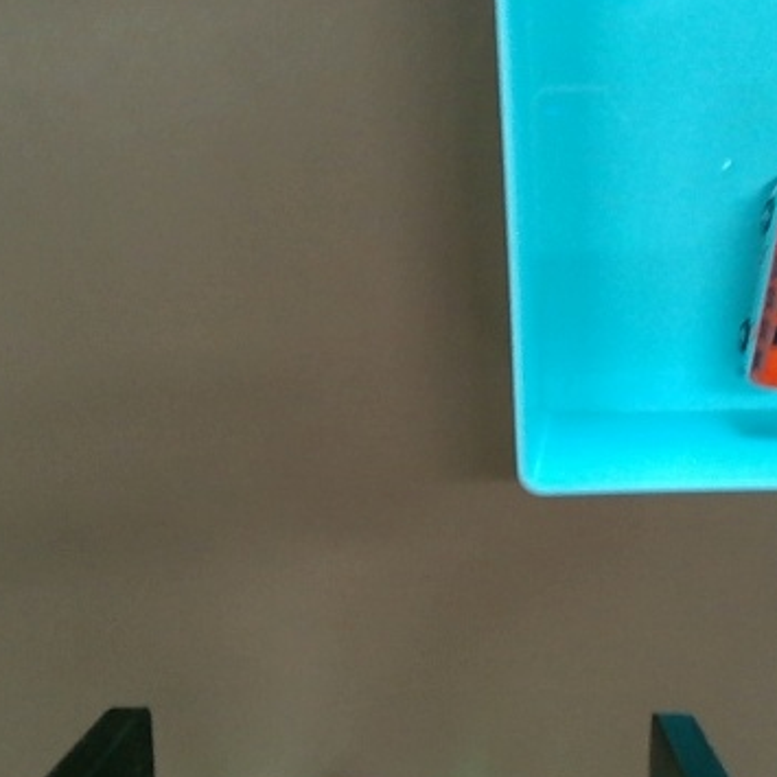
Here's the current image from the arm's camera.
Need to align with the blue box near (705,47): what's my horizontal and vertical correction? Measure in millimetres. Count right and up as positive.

[147, 232]

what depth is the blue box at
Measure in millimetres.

467

